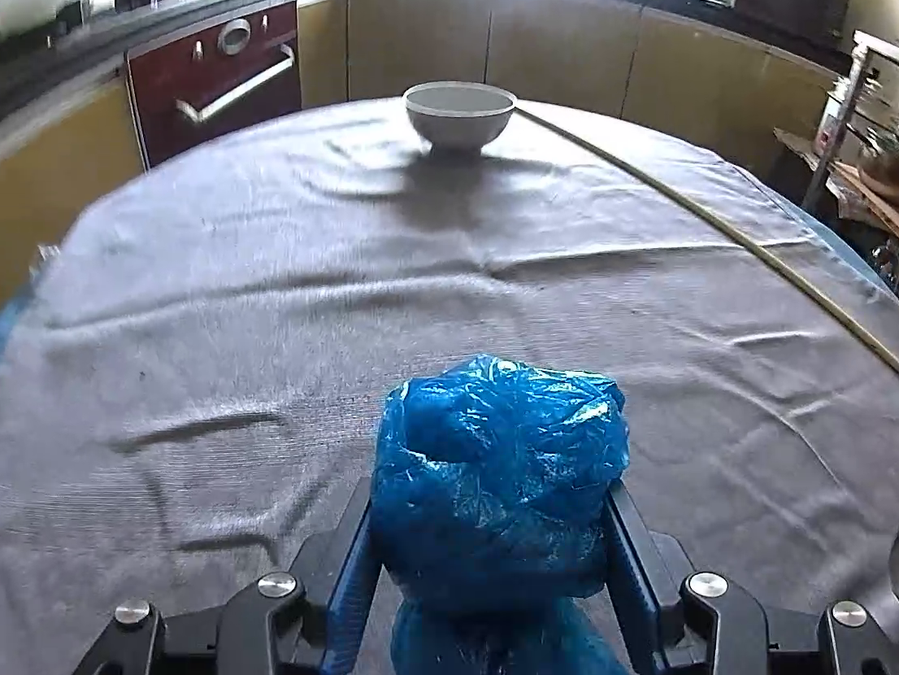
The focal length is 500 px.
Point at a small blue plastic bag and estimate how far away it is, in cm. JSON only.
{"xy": [497, 459], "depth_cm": 10.0}
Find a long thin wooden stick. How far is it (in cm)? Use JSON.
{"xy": [692, 206], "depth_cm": 45.9}
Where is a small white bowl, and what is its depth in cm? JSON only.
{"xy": [448, 114], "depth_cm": 43.8}
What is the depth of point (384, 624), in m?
0.186
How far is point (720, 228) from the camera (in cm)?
44.0
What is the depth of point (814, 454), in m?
0.261
